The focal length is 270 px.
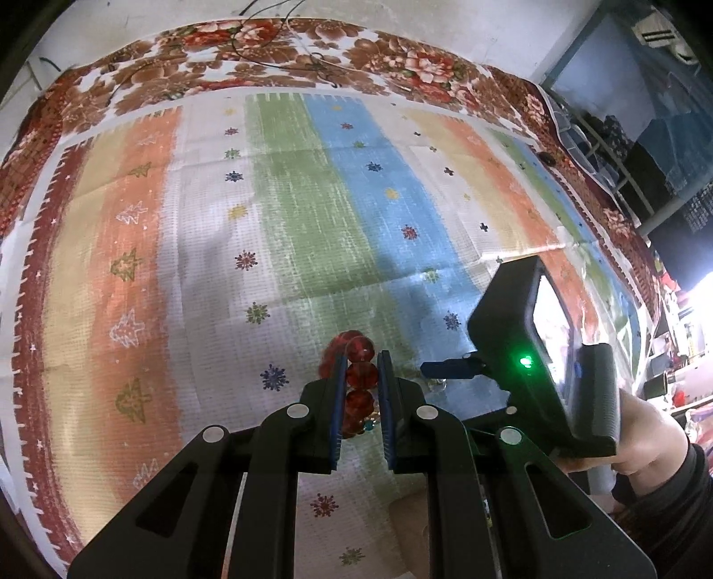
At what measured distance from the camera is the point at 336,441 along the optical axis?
7.2 cm

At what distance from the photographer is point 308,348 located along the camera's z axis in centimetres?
23.2

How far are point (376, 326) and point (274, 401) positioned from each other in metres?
0.12

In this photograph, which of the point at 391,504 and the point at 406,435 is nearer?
the point at 406,435

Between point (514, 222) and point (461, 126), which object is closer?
point (514, 222)

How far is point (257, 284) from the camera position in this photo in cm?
24.1

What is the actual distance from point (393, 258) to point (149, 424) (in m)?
0.29

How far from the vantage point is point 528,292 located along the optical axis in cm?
10.7

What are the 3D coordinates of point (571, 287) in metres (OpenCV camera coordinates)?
(0.401, -0.014, 0.409)

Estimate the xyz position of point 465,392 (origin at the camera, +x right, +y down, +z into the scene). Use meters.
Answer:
(0.108, 0.102, 0.258)

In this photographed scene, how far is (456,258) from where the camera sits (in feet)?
1.08

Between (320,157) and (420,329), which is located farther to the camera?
(320,157)

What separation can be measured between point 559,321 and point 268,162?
347 millimetres

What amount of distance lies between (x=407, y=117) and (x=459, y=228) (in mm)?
298

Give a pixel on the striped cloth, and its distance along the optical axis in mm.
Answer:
(290, 214), 283 mm

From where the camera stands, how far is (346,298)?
10.33 inches

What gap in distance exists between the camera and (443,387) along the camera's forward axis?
0.26 meters

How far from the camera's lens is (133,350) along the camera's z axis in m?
0.17
